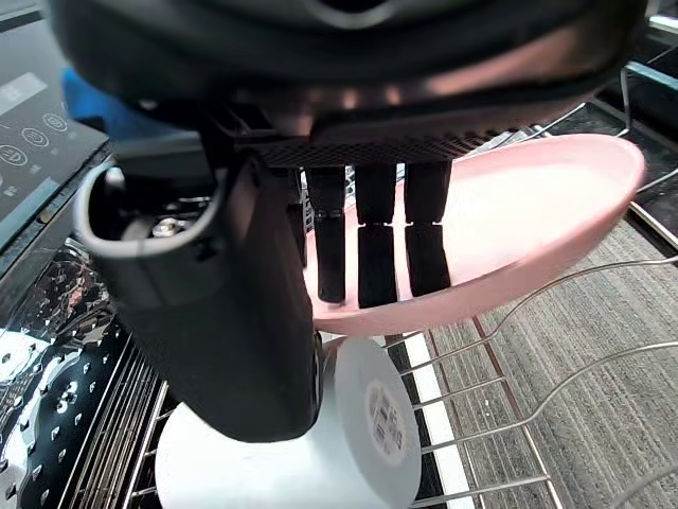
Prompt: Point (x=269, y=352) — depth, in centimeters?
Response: 6.5 centimeters

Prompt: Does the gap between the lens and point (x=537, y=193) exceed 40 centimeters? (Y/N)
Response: N

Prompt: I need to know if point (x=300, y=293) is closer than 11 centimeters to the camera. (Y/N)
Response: Y

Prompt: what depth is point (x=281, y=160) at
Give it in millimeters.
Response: 67 millimeters

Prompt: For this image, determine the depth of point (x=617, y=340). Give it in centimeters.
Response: 46.5 centimeters

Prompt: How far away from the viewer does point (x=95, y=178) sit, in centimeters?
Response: 4.9 centimeters

